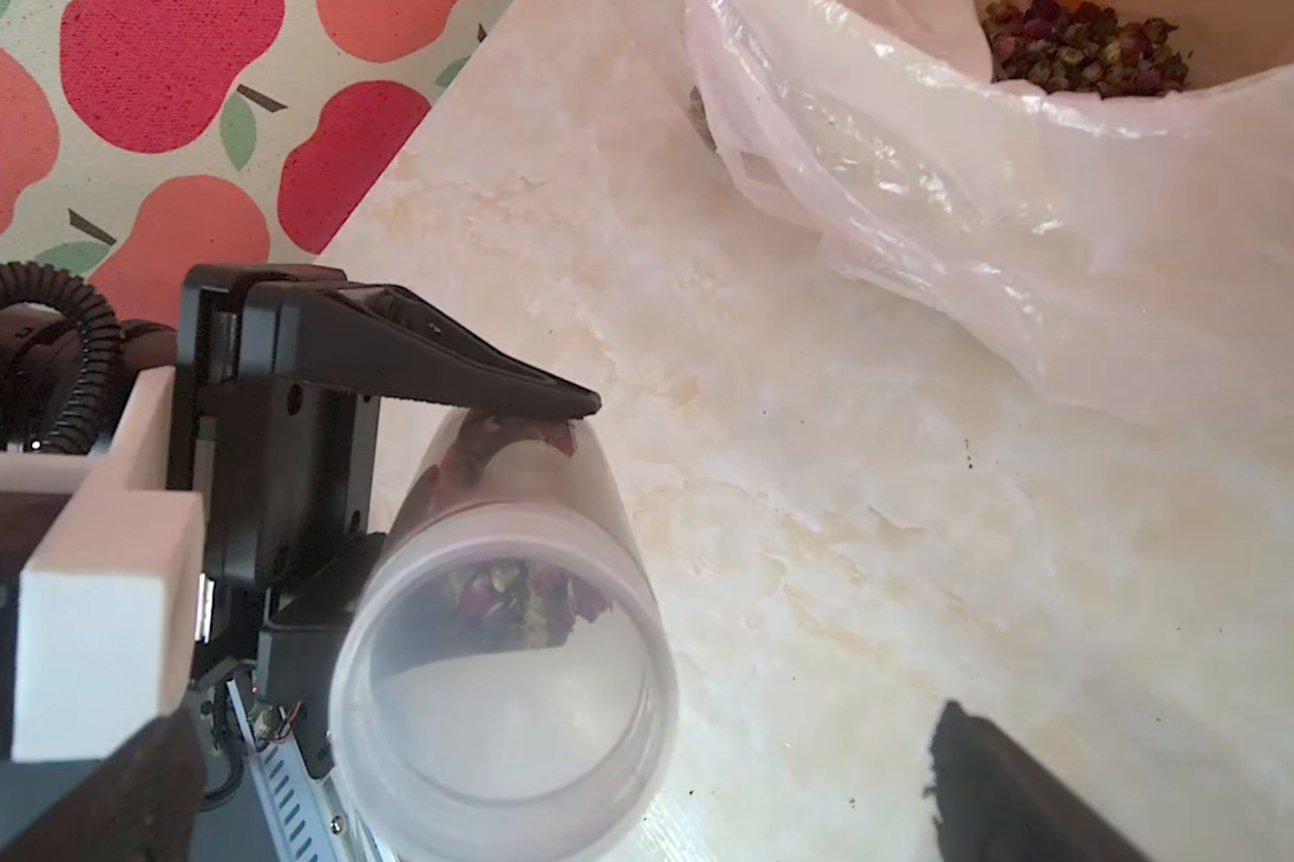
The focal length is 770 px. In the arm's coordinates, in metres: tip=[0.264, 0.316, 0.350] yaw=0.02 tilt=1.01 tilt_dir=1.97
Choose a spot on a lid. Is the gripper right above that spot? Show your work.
Lid: at (501, 736)
Where the gripper would land: (671, 756)
Offset right in the picture ~ -0.027 m
Offset up in the picture ~ 0.003 m
Picture right, in the arm's axes = (cos(yaw), sin(yaw)) = (cos(0.02), sin(0.02)) = (1.000, 0.020)
Picture up, in the arm's axes = (-sin(yaw), cos(yaw)) = (-0.020, 1.000)
Move = offset right * picture right + offset up * picture up = -0.027 * (1.000, 0.020) + 0.003 * (-0.020, 1.000) = (-0.027, 0.002) m
Goal = tip + move = (0.264, 0.316) + (-0.027, 0.002) = (0.237, 0.318) m
Distance to move = sqrt((-0.027)**2 + 0.002**2) = 0.027 m
Lined up (within 0.02 m)? 0.027 >= 0.02, so no
